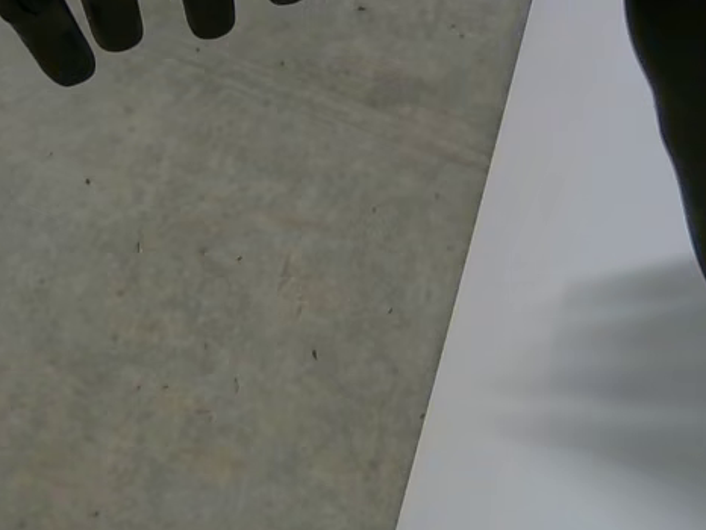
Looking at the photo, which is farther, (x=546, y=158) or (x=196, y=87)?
(x=196, y=87)

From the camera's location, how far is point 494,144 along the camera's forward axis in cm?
53.8

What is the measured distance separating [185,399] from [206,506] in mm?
80

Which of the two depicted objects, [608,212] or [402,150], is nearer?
[608,212]

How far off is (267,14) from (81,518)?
43.4cm

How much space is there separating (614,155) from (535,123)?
0.420 ft

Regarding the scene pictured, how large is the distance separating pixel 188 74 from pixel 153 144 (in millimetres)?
69

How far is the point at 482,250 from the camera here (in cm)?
48.6

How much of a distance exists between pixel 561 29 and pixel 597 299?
252mm

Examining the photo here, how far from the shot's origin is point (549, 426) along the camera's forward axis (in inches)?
12.84

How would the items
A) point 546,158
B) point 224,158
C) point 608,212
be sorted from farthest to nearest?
point 224,158
point 546,158
point 608,212

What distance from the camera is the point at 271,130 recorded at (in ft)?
1.628

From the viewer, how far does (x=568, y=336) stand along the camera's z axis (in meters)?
0.334

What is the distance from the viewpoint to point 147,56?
483 millimetres

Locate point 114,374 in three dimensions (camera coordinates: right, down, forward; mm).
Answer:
(-181, 84, 443)

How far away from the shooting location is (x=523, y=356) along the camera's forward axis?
0.374 m

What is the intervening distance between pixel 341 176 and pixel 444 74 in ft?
0.456

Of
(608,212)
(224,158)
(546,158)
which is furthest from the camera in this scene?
(224,158)

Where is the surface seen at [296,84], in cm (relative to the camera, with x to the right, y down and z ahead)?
(-4.9, -15.7, 50.7)

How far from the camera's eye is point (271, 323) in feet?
1.553

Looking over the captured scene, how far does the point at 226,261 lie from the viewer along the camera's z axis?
1.550 ft

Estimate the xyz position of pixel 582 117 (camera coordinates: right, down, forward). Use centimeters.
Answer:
(14.6, -9.4, 38.6)

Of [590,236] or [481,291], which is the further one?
[481,291]
